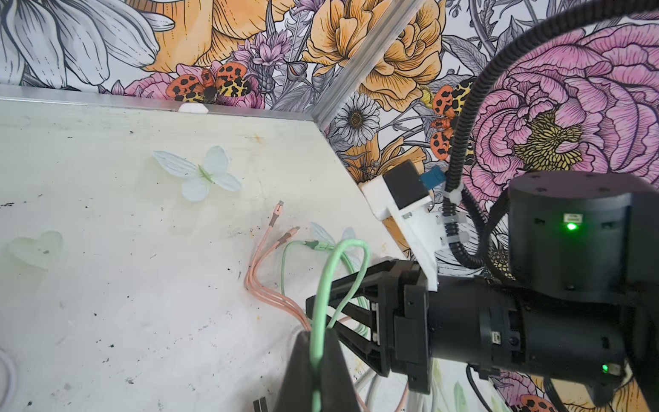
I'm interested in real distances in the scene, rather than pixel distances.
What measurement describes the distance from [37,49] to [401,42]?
0.601m

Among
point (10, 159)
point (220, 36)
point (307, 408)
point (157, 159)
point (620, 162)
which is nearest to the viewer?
point (307, 408)

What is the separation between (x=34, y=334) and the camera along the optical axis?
213mm

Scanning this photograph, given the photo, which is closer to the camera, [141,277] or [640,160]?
[141,277]

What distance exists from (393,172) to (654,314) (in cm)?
16.1

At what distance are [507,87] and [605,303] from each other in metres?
0.440

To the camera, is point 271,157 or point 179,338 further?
point 271,157

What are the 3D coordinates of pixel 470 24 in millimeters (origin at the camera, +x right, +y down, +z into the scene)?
(264, -321, 531)

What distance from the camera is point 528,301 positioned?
0.201 meters

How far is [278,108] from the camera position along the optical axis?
2.117ft

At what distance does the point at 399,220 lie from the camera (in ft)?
0.750

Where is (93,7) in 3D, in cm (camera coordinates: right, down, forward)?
(-26.4, -20.8, 29.6)

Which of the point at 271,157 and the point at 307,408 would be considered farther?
the point at 271,157

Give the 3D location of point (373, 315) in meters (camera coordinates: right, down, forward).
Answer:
(0.036, 0.085, 0.249)

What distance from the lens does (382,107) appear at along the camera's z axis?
663 millimetres

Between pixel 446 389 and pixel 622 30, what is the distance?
561mm

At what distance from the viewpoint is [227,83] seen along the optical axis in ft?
1.634

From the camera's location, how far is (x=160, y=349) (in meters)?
0.259

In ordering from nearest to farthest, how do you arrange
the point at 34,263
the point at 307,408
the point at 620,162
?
the point at 307,408, the point at 34,263, the point at 620,162

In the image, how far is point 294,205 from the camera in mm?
478

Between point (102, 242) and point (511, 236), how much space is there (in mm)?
349

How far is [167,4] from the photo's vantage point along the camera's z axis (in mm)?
337

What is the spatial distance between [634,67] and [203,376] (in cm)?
66.7
